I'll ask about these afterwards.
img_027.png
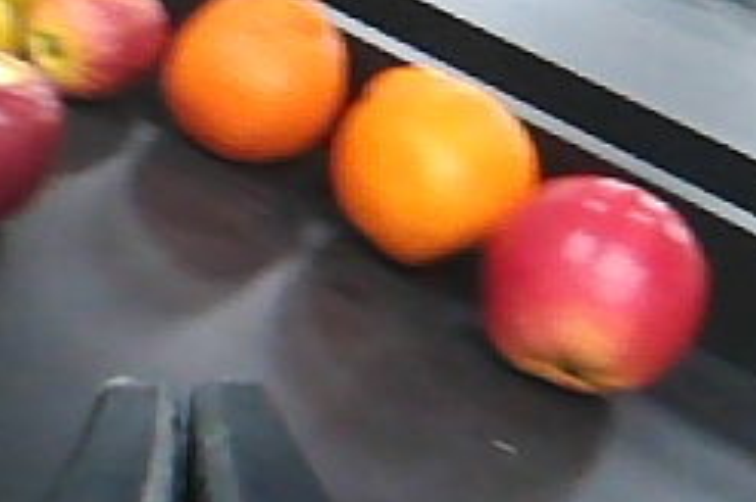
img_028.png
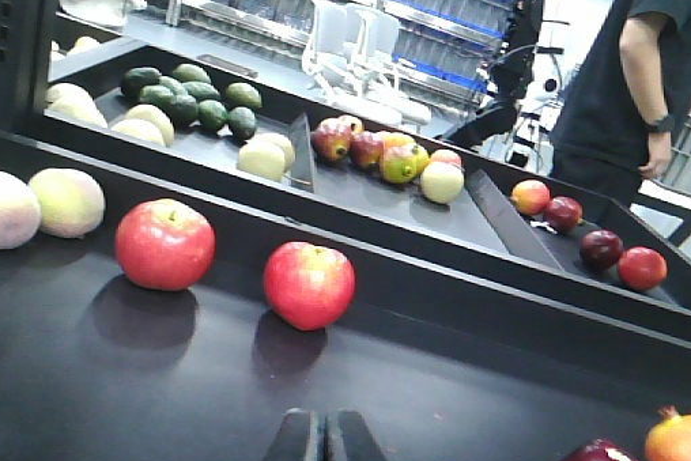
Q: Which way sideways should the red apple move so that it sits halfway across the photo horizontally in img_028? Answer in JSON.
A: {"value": "right"}
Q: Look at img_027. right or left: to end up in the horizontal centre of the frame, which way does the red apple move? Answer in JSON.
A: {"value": "left"}
